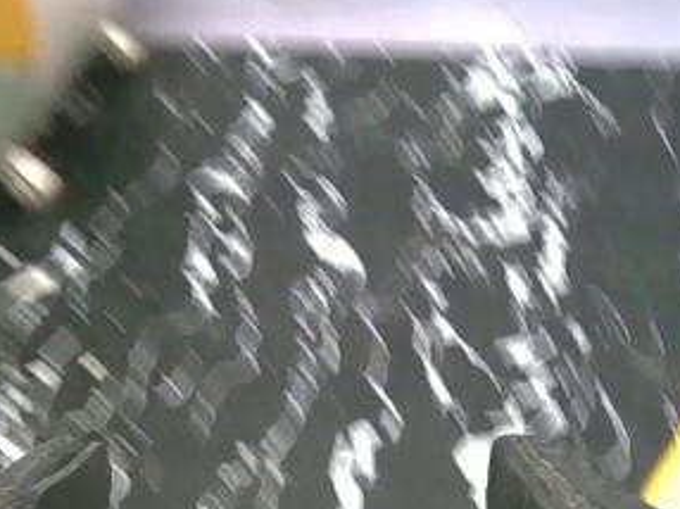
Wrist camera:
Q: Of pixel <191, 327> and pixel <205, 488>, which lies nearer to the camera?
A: Pixel <205, 488> is nearer the lens.
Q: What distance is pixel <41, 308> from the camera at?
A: Around 0.420 meters.
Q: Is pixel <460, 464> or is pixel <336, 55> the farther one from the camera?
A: Pixel <336, 55>.
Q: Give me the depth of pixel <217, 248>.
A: Close to 0.443 meters.
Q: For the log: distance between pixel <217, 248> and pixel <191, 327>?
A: Straight line: 0.051 meters.
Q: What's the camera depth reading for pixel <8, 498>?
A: The camera is 0.102 meters from pixel <8, 498>.
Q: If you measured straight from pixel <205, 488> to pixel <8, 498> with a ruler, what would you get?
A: Straight line: 0.253 meters.
